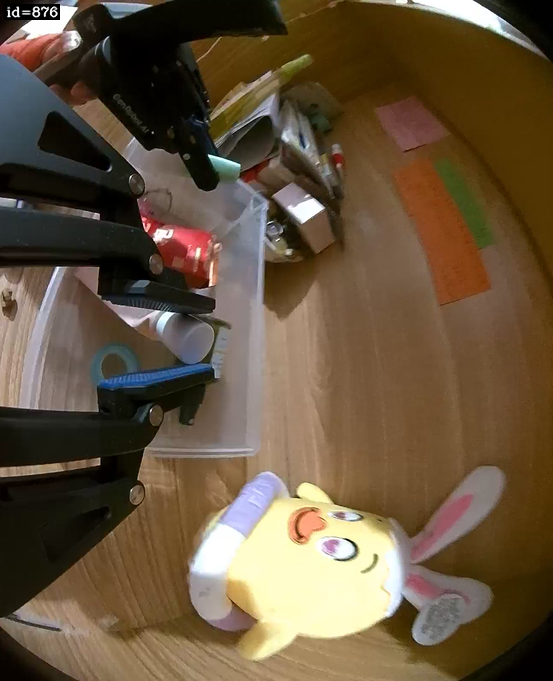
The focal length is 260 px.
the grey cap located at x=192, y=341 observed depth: 112 mm.
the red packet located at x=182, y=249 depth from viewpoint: 232 mm.
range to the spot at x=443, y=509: 161 mm.
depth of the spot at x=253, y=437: 189 mm.
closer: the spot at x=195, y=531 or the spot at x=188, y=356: The spot at x=188, y=356.
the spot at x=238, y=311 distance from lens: 238 mm.
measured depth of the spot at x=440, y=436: 202 mm.
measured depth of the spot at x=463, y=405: 195 mm.
